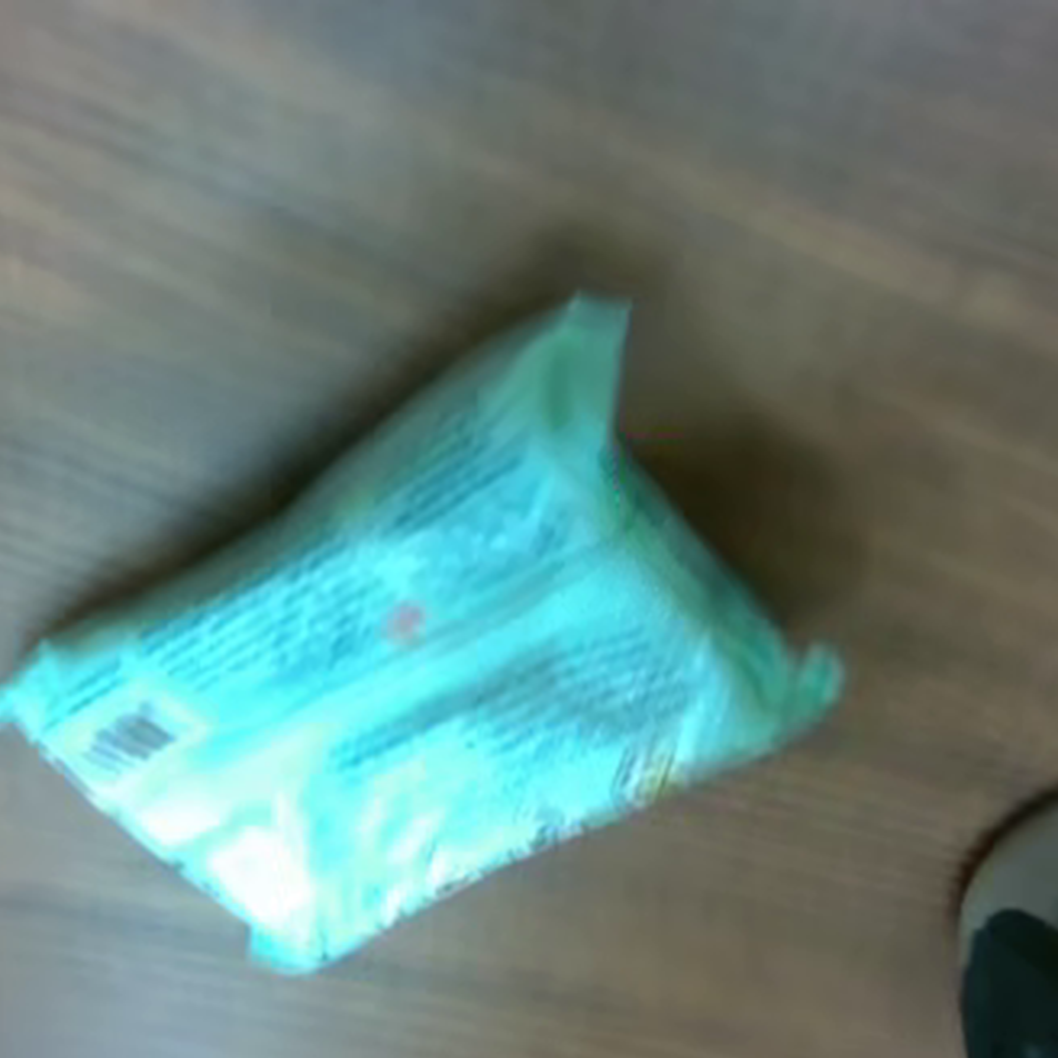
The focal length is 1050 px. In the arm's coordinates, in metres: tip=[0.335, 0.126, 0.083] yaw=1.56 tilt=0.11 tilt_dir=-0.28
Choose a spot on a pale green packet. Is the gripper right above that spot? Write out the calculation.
Pale green packet: at (466, 659)
Going straight down, the gripper lands at: (483, 610)
Offset right in the image ≈ -0.003 m
Offset up in the image ≈ -0.008 m
Image right, in the arm's axes = (cos(yaw), sin(yaw)) = (cos(1.56), sin(1.56)) = (0.011, 1.000)
Image up, in the arm's axes = (-sin(yaw), cos(yaw)) = (-1.000, 0.011)
Move = offset right × image right + offset up × image up = -0.003 × (0.011, 1.000) + (-0.008) × (-1.000, 0.011) = (0.008, -0.003) m
Target = tip + move = (0.335, 0.126) + (0.008, -0.003) = (0.343, 0.123) m
Length of the move = √(0.008² + (-0.003)²) = 0.009 m
Lined up (within 0.02 m)? 0.009 < 0.02, so yes
